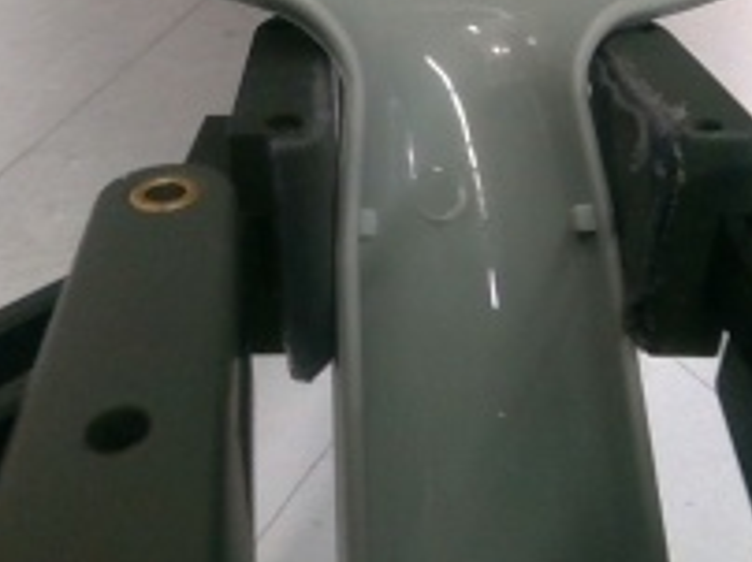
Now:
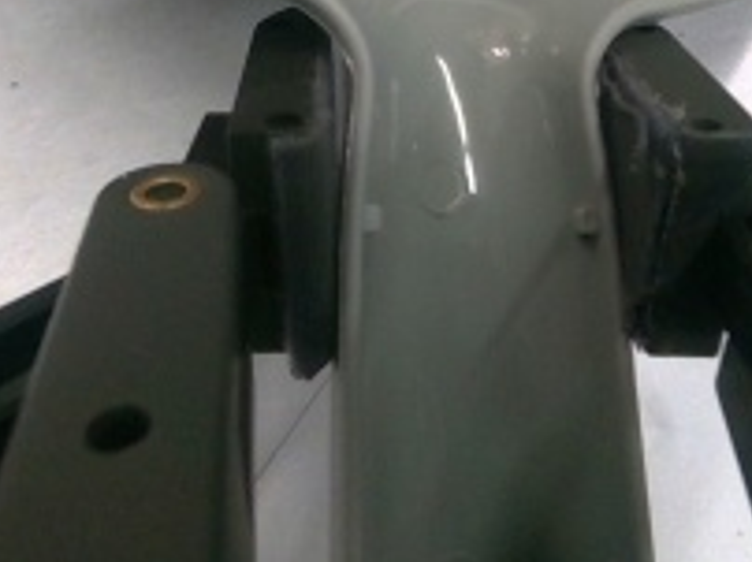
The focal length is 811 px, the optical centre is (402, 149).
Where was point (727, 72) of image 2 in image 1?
hidden
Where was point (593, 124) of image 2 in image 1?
moved
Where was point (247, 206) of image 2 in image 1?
on the gripper
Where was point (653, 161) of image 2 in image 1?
on the gripper
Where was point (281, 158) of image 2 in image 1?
on the gripper
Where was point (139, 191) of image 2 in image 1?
on the gripper
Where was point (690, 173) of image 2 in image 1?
on the gripper
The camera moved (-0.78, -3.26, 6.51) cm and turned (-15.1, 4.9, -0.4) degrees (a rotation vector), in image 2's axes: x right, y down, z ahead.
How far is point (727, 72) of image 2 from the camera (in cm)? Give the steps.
In image 1: hidden, so can't triangulate
Depth ≈ 14.0 cm
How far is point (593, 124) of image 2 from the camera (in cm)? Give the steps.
In image 1: it moved, so can't triangulate
Depth ≈ 9.1 cm
